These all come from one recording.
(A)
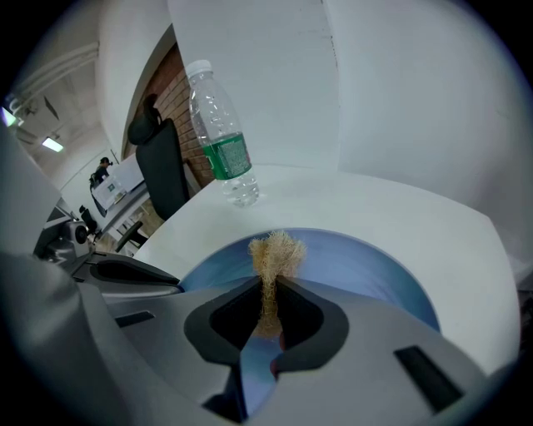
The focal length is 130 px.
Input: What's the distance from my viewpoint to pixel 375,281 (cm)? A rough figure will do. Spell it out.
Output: Eight centimetres
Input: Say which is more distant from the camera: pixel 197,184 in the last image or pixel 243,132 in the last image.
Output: Pixel 197,184 in the last image
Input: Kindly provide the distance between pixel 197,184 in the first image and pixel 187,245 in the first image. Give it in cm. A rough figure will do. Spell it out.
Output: Ninety-seven centimetres
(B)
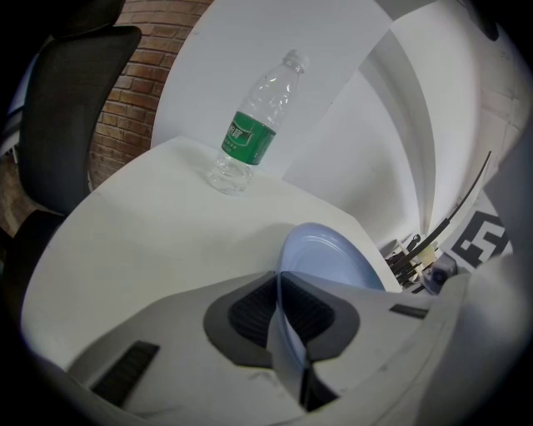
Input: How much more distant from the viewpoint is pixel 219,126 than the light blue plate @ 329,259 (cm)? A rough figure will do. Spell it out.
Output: Seven centimetres
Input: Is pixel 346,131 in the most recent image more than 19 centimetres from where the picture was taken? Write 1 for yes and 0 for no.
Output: 1
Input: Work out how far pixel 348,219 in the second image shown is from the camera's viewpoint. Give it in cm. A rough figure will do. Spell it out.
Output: Fifty centimetres
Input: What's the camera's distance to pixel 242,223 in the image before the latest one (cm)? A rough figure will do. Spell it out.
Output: Twenty centimetres
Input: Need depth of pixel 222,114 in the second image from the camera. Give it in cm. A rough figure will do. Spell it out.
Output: Twenty-five centimetres
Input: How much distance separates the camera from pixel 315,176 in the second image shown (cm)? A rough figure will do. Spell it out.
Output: Sixty-one centimetres
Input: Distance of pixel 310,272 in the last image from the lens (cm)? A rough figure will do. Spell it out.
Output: Sixteen centimetres
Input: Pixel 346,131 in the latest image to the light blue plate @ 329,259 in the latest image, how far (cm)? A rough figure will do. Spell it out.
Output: Fifty-eight centimetres
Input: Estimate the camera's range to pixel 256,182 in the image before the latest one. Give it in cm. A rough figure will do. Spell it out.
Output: Twenty-two centimetres
